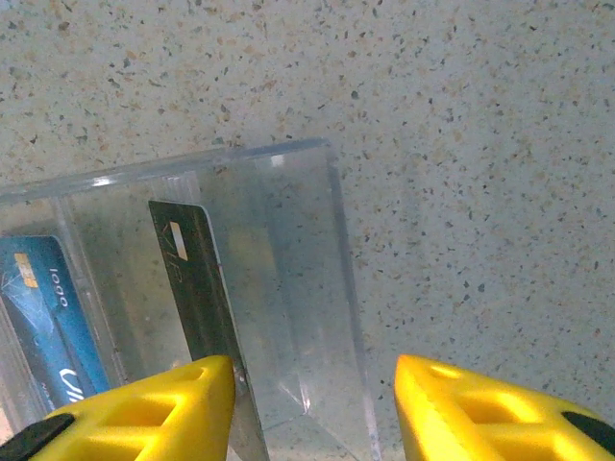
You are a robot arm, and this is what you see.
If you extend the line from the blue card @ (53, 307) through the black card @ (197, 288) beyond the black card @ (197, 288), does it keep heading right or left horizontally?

right

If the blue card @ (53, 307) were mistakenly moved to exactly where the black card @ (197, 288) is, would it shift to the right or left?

right

